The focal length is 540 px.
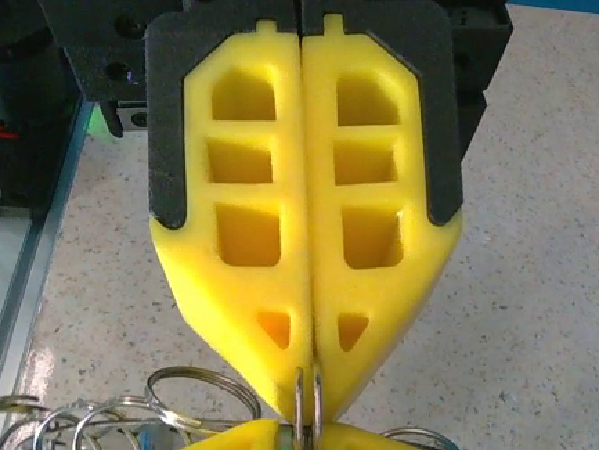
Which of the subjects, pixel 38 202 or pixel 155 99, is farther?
pixel 38 202

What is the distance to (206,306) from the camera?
0.084m

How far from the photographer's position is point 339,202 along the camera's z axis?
3.43 inches

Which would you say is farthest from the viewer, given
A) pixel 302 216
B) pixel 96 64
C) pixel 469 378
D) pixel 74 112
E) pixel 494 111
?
pixel 494 111

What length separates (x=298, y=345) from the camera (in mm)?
82

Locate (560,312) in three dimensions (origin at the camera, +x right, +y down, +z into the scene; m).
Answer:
(0.178, 0.059, 0.368)

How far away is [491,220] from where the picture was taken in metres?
0.411

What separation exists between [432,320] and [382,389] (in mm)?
62

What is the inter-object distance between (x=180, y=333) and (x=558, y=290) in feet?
0.852

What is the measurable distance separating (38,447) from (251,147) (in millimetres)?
228

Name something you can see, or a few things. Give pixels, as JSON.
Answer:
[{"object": "ring", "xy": [309, 395]}]

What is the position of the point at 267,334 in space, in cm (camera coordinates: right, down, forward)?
(-0.5, 1.7, 8.3)

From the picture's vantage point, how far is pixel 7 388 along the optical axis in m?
0.285

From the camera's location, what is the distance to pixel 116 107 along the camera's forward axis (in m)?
0.138

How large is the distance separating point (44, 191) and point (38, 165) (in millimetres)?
24

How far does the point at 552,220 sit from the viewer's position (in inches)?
16.55

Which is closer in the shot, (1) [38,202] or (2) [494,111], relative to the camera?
(1) [38,202]

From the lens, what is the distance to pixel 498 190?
432 mm
